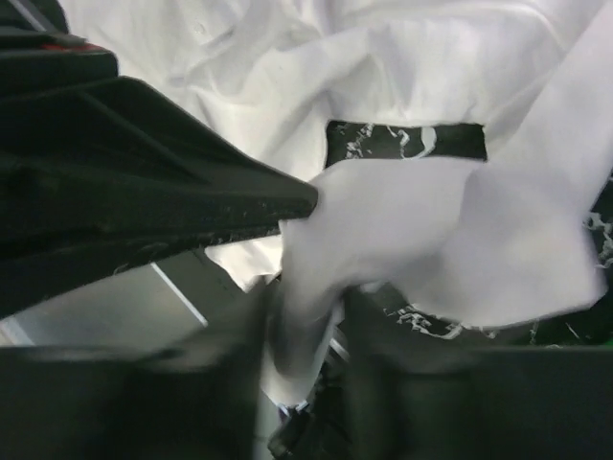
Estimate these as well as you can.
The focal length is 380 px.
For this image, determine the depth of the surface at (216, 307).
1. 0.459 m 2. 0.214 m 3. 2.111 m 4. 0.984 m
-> 1.
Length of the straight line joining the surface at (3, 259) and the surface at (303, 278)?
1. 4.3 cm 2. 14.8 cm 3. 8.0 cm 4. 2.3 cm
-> 3.
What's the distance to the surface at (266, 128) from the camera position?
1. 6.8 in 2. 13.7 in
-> 2.
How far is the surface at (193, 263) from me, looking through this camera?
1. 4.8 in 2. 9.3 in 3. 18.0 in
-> 3.
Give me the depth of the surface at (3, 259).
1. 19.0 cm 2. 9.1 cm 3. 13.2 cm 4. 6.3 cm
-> 2.
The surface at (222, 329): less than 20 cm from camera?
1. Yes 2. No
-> 1.
